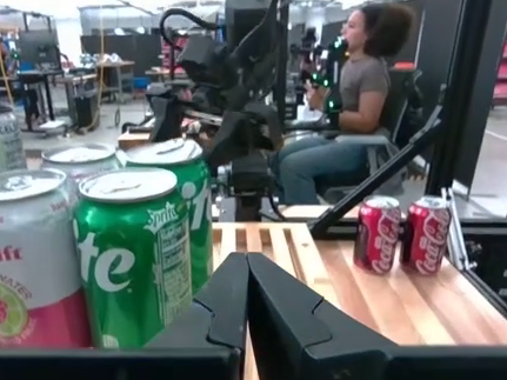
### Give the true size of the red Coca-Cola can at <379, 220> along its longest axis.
That's around 12.8 centimetres.

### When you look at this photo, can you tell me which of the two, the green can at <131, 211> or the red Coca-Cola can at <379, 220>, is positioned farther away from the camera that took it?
The red Coca-Cola can, I'd say.

